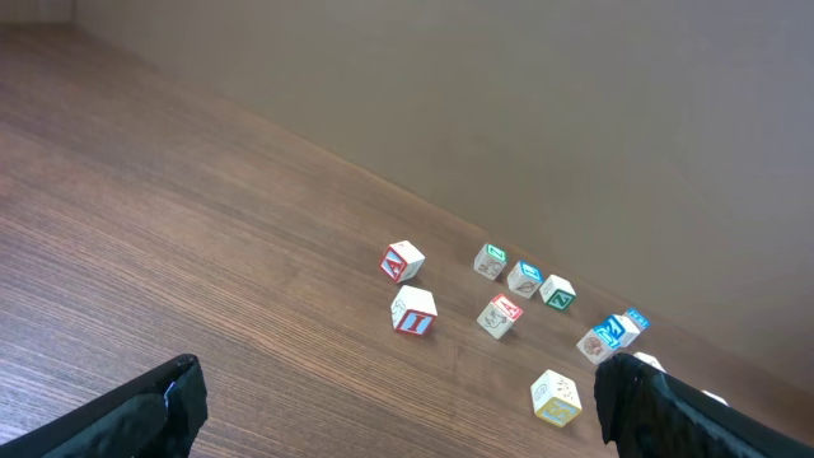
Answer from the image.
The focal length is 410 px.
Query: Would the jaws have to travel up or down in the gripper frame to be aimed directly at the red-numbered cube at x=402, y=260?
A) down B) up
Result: A
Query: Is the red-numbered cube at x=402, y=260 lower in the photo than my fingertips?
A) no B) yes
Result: A
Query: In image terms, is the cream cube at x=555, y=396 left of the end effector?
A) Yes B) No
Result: B
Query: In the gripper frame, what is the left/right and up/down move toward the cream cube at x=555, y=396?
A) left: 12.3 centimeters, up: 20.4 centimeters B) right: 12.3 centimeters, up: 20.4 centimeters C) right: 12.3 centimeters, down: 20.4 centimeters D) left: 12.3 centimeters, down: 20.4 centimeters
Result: C
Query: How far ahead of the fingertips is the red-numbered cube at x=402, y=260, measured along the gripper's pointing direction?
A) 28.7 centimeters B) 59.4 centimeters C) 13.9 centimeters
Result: A
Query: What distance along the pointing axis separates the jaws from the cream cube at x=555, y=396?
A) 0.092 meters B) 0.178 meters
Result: B
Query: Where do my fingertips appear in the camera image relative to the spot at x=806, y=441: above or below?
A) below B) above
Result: B
